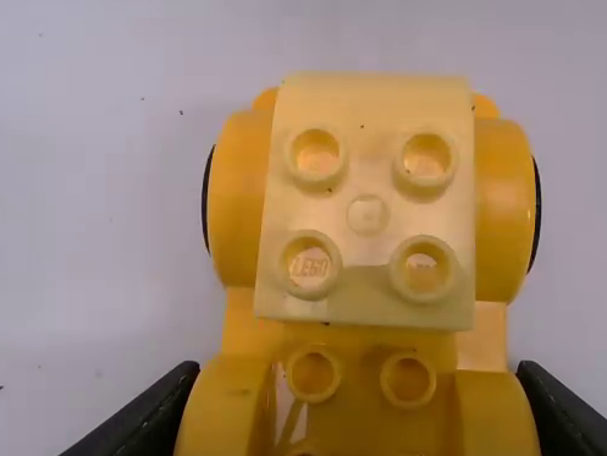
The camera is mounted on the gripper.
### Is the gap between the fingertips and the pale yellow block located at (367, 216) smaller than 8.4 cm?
yep

